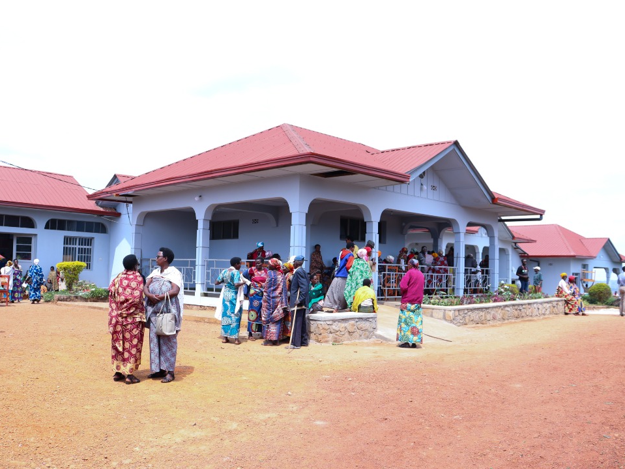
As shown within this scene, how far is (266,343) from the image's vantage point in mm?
9436

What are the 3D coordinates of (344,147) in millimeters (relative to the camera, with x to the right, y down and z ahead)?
(852, -2319, 14800)

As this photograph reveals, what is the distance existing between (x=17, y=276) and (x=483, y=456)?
1621 cm

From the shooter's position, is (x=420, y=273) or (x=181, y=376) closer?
(x=181, y=376)

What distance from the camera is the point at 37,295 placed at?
16.5m

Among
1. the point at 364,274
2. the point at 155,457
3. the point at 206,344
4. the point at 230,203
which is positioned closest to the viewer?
the point at 155,457

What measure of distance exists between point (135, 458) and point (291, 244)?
7.82 meters

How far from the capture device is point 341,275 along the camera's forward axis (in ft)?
36.3

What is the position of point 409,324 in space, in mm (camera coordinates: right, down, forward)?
(1674, 1552, 9585)

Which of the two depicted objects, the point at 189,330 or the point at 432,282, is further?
the point at 432,282

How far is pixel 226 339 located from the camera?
9.54 metres

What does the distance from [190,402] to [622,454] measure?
3.88m

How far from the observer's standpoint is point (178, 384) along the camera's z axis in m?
6.38

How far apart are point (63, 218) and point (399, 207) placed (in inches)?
506

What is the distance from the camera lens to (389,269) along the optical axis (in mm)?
15795

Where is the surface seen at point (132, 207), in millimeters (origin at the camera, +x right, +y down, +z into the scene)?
(-5768, -879, 17577)

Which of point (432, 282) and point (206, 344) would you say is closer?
point (206, 344)

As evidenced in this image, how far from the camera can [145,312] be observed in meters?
6.47

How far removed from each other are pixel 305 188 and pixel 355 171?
1234 millimetres

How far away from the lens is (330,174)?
12108 mm

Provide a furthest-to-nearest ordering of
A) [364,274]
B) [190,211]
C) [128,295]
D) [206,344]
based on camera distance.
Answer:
[190,211], [364,274], [206,344], [128,295]

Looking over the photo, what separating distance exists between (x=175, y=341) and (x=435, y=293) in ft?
34.5

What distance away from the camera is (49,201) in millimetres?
19718
